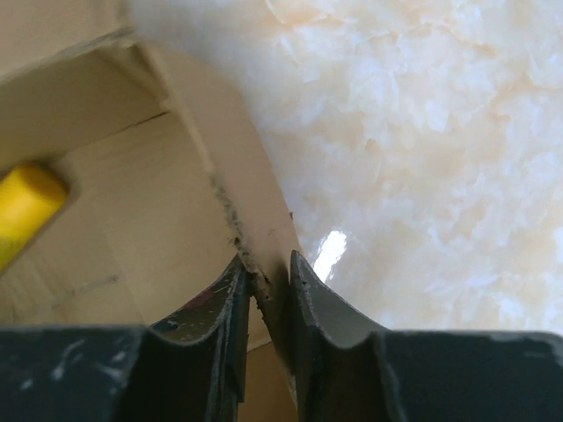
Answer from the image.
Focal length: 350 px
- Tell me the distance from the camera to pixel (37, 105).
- ~14 centimeters
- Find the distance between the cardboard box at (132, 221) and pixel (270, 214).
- ~10 centimeters
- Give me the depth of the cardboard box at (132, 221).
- ~21 centimeters
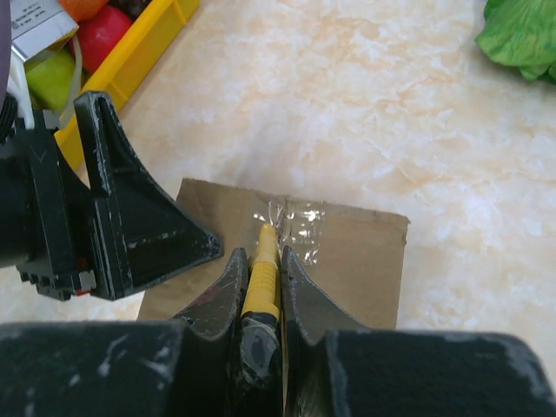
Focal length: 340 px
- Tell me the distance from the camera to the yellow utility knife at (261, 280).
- ~11 centimeters
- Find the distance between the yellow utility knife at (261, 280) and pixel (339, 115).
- ~31 centimeters
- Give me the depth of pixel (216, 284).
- ~10 centimeters
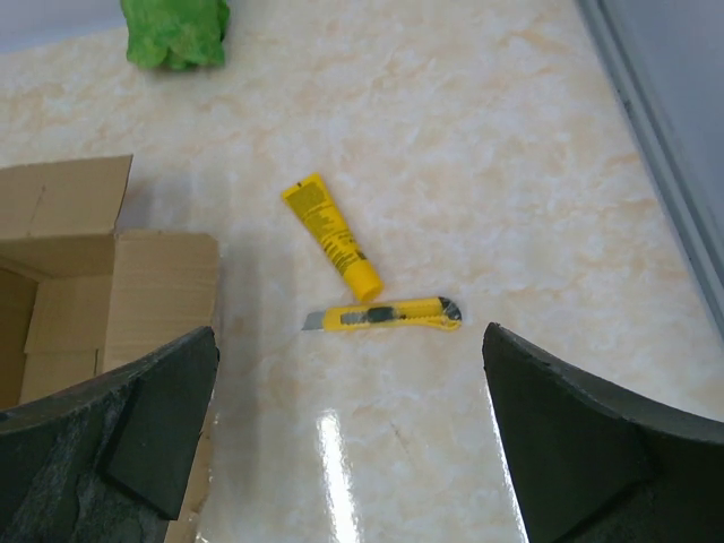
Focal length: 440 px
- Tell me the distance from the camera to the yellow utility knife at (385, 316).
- ~41 centimeters
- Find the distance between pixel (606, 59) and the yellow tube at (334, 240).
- ~36 centimeters
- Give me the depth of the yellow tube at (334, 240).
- ~43 centimeters
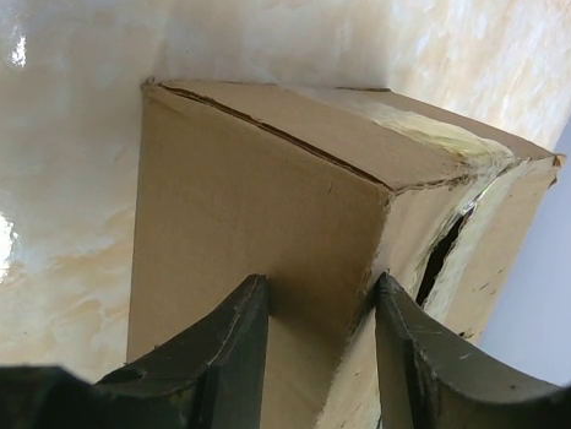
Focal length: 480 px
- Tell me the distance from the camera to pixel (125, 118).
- ~17 centimeters
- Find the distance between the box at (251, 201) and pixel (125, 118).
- ~6 centimeters
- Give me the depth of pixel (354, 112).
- ~19 centimeters
